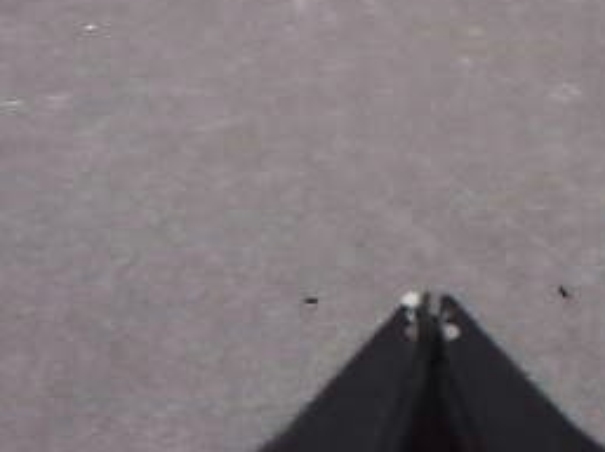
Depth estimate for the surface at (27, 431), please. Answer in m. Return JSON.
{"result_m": 0.284}

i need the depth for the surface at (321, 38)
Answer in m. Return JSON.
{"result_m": 0.432}

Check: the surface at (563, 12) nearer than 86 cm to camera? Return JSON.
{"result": true}

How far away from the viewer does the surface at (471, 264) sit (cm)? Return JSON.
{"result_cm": 31.4}

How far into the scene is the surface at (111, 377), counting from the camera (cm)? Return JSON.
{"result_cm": 29.4}

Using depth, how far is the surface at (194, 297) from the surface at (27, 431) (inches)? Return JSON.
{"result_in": 2.3}

